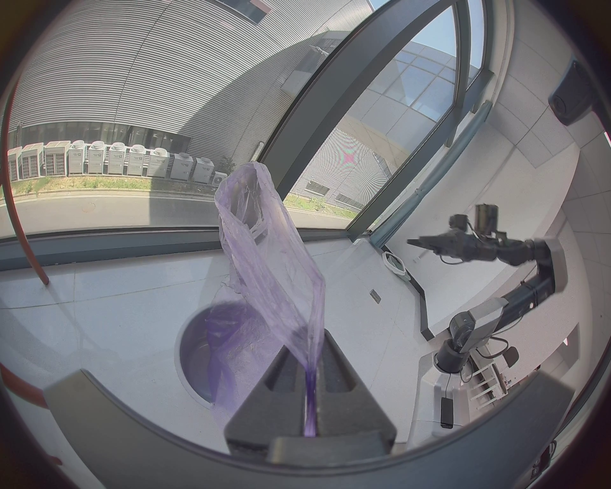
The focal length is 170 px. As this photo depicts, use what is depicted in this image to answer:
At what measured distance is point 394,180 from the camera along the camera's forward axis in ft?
5.162

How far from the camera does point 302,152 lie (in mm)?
485

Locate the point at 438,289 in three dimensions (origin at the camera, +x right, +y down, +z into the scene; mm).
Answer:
(1916, 635, 1952)

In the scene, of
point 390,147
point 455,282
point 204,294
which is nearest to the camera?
point 204,294

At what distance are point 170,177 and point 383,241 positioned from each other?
2.543 m

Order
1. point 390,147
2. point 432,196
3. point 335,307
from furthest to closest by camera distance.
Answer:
point 432,196 > point 390,147 > point 335,307

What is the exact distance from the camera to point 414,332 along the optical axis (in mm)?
1286

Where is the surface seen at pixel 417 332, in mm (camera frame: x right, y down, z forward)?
(1087, 855, 1321)

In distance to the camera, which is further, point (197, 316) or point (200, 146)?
point (200, 146)

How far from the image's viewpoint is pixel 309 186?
955mm

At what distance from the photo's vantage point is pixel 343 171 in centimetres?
103.8

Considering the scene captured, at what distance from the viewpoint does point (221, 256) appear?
27.23 inches

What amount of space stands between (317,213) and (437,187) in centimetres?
224.3

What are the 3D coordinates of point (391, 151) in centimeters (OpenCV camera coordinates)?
(72.0, -78.7, 119.2)

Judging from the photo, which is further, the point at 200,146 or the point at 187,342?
the point at 200,146

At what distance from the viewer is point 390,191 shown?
63.87 inches

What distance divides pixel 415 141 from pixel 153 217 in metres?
2.070

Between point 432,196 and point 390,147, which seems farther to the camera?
point 432,196

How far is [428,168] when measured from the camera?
76.67 inches

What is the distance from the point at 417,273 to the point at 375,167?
2029 mm

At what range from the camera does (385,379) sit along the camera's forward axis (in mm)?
700

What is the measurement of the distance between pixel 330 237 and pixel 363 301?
666 millimetres

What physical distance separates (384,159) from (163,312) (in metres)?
1.663
